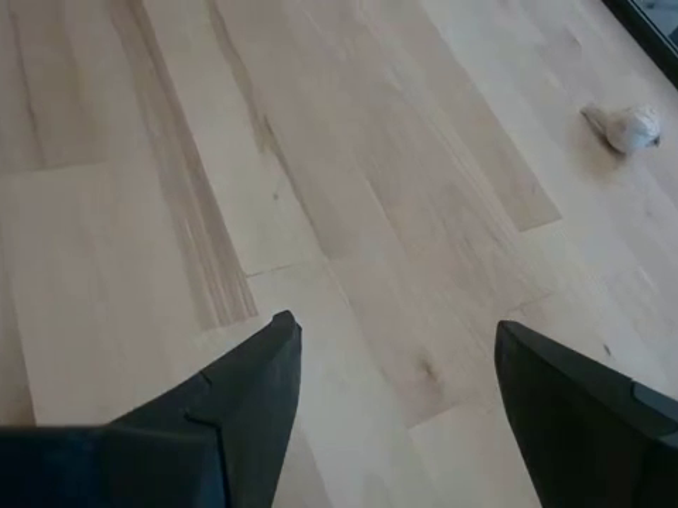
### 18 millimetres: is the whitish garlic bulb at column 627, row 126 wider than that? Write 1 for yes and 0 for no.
1

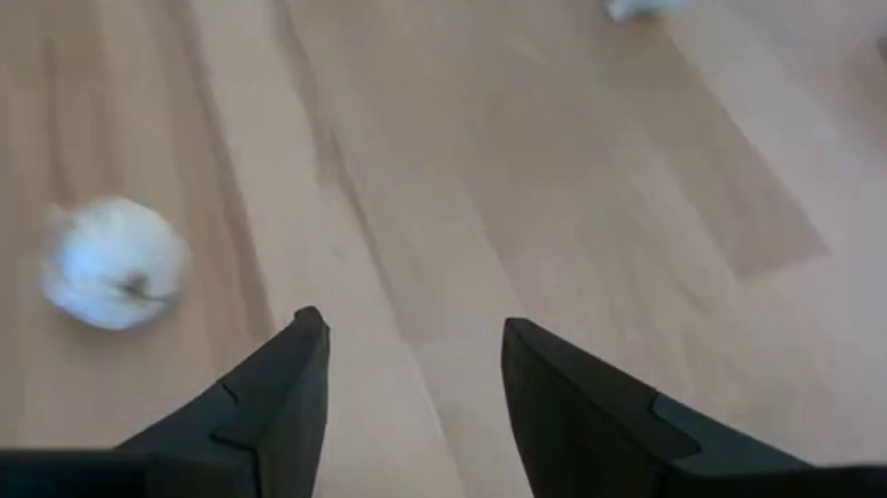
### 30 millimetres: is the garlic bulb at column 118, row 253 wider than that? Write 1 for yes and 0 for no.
1

